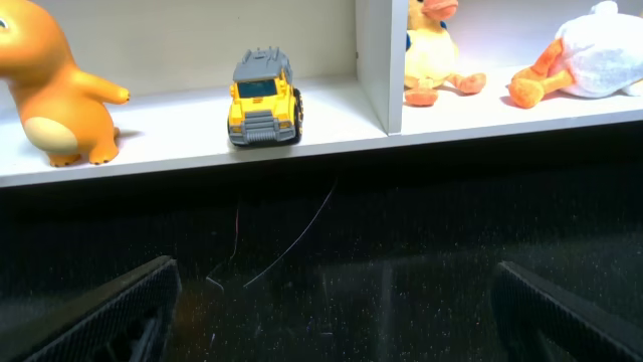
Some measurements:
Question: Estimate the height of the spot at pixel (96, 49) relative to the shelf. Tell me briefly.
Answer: It's 6.6 centimeters up.

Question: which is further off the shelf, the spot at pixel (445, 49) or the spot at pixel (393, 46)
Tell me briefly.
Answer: It's the spot at pixel (393, 46).

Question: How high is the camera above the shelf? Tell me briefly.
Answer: The camera is at 14.5 centimeters.

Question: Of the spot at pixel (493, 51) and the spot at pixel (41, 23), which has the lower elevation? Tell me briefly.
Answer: The spot at pixel (493, 51) is lower.

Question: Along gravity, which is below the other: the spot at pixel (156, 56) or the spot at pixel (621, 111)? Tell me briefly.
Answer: It's the spot at pixel (621, 111).

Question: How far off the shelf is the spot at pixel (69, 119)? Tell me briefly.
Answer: It's 4.7 centimeters up.

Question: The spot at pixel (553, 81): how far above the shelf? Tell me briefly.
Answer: It's 2.0 centimeters up.

